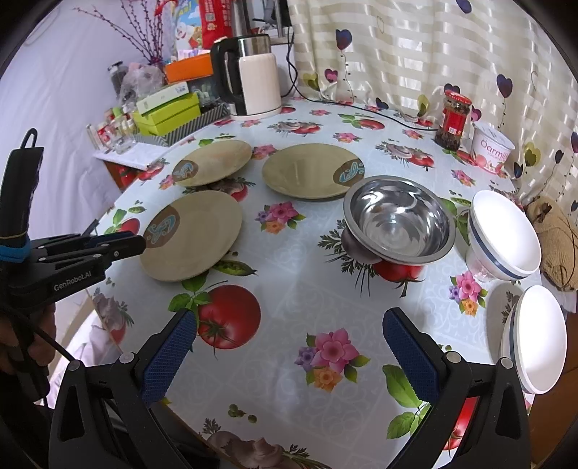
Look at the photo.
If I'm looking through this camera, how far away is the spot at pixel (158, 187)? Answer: 36.1 cm.
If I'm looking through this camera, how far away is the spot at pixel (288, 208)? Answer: 28.2 cm.
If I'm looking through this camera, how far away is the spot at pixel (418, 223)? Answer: 23.4 cm.
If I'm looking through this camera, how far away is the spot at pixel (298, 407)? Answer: 14.5 cm.
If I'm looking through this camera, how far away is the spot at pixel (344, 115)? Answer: 49.0 cm.
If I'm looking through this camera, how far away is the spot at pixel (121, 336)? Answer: 18.9 cm.
